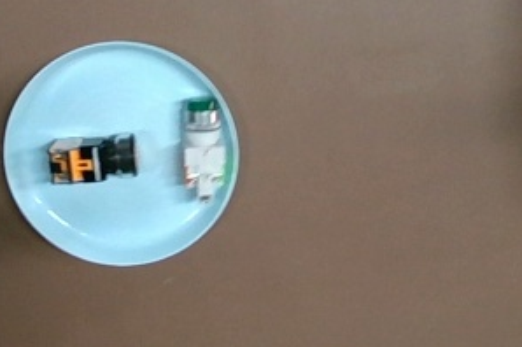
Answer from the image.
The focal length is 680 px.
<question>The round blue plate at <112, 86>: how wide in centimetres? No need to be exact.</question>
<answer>19</answer>
